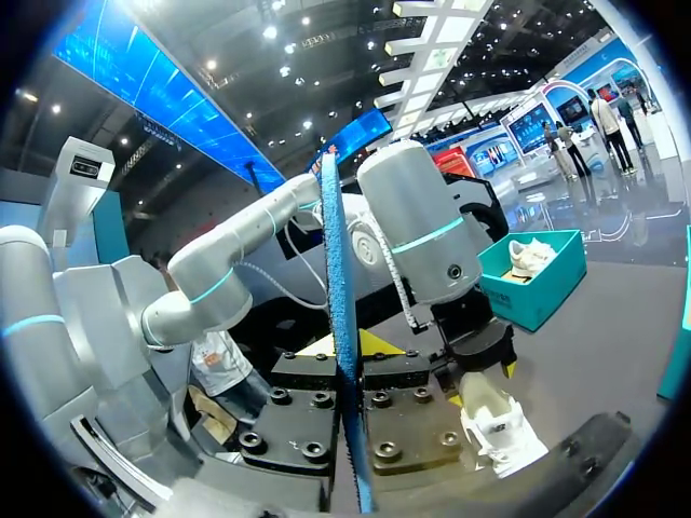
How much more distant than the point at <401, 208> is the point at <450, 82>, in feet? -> 17.1
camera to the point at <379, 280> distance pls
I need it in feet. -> 9.0
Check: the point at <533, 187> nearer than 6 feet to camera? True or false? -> False
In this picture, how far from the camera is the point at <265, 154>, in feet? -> 20.1
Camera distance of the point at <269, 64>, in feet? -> 11.9
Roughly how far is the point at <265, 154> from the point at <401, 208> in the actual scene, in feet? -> 23.0
